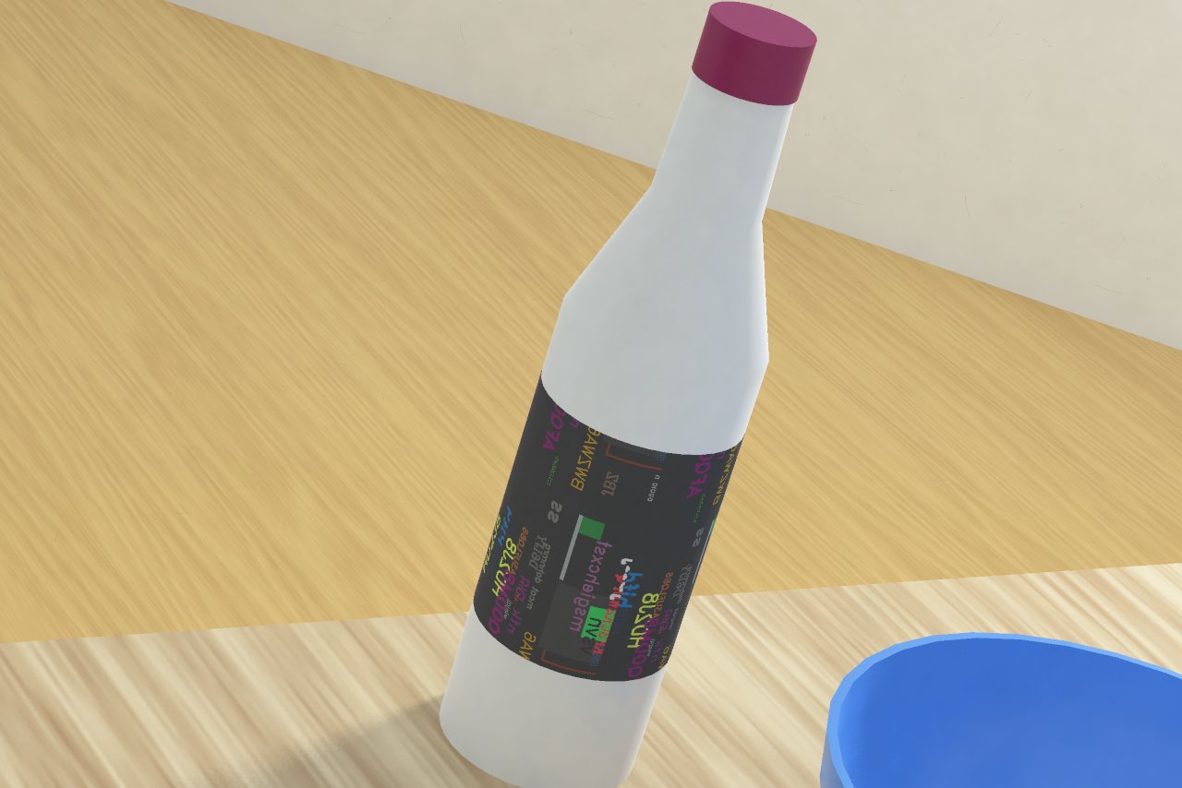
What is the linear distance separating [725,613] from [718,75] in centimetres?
25.8

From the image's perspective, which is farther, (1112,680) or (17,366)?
(17,366)

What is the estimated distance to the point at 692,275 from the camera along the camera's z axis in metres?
0.844

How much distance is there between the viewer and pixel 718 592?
3.051 metres

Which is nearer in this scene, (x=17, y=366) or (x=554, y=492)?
(x=554, y=492)

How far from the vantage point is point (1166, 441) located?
3706 millimetres

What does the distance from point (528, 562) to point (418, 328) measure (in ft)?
8.316

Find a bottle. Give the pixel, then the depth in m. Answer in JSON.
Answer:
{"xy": [632, 436], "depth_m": 0.855}

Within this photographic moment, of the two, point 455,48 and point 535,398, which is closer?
point 535,398

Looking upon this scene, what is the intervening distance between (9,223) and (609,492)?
2582mm

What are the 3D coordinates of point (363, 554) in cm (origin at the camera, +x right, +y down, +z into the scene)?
(-21.3, 15.0, 292.4)

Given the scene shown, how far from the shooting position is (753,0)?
393.8 cm

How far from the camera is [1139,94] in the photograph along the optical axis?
12.723ft

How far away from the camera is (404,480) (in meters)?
3.080

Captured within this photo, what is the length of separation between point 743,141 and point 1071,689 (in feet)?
0.679

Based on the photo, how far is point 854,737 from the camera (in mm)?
877

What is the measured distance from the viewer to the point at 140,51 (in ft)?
12.854

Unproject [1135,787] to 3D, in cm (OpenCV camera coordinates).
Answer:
(16.1, 11.7, 92.7)
